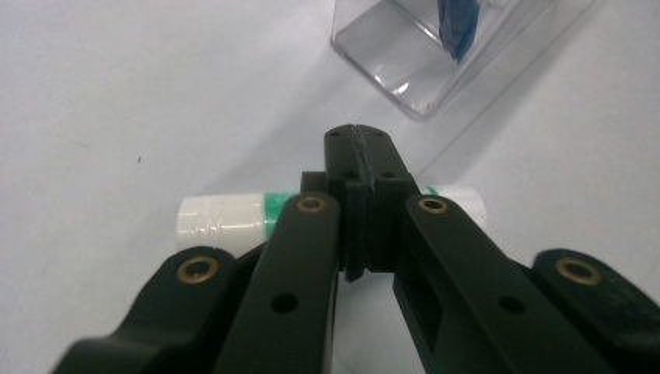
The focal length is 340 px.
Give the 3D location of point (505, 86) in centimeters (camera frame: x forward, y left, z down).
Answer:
(15.7, -8.2, -4.7)

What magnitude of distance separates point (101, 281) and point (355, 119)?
0.111m

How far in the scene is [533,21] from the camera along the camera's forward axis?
17.2cm

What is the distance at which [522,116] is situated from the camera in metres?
0.152

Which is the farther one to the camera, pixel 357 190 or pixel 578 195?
pixel 578 195

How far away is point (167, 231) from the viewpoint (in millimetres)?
121

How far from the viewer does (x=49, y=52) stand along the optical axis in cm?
13.9

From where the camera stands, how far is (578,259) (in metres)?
0.066

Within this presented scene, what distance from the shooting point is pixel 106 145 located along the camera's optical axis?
0.422 feet

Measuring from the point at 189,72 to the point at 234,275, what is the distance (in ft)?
0.360

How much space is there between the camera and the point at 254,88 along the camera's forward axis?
143mm

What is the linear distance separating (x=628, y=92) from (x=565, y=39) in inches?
1.54

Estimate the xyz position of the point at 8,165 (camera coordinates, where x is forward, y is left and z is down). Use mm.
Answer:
(123, 117, -8)

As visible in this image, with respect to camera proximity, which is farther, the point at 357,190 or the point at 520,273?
the point at 357,190

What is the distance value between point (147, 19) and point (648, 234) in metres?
0.234

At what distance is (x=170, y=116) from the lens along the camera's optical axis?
0.135m

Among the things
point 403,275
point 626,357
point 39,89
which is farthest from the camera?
point 39,89

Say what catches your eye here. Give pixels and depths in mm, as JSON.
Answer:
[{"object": "white-and-green tube", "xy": [226, 217], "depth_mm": 93}]
